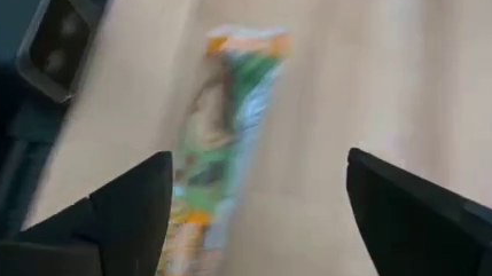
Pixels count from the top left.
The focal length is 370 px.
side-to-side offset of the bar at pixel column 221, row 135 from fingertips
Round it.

From here, 1 cm to the left.

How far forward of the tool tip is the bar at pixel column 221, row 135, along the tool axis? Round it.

4 cm forward.

